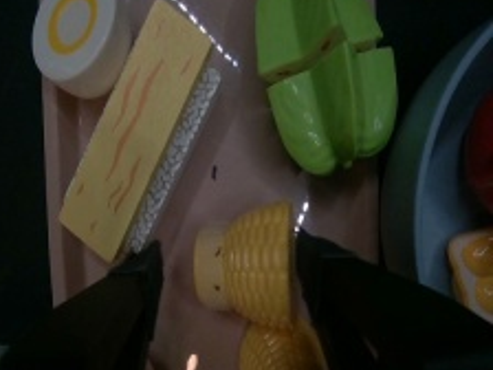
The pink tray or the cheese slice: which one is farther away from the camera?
The pink tray sits farther back.
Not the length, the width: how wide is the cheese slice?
Close to 2.8 cm.
